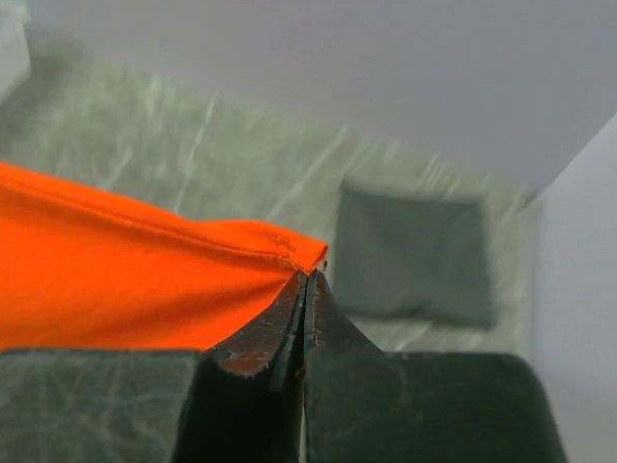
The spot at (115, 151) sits 25.9 inches from the camera.
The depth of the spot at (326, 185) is 25.8 inches.
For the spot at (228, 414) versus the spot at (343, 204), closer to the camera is the spot at (228, 414).
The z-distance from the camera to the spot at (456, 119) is 24.5 inches.
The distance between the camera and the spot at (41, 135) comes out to 26.1 inches.
